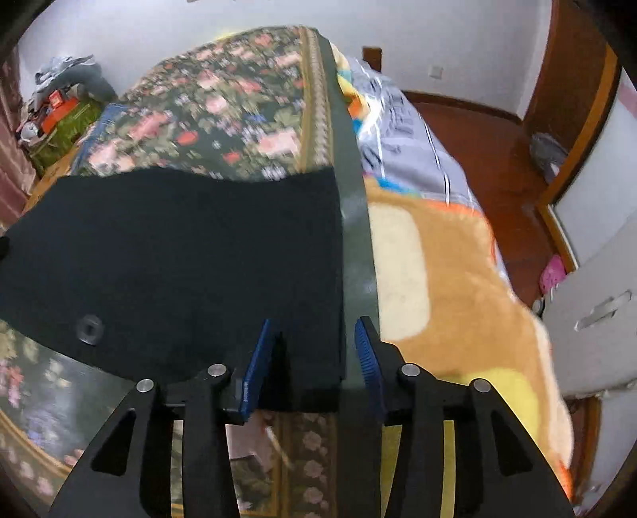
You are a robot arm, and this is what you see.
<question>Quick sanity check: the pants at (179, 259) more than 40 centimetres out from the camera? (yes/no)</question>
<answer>no</answer>
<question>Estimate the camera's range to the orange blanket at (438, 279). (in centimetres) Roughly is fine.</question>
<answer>~17 centimetres</answer>
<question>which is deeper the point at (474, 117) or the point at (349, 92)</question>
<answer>the point at (474, 117)</answer>
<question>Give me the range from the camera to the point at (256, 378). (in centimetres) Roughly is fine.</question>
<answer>~8 centimetres</answer>
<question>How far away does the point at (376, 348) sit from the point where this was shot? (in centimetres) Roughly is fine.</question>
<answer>~9 centimetres</answer>
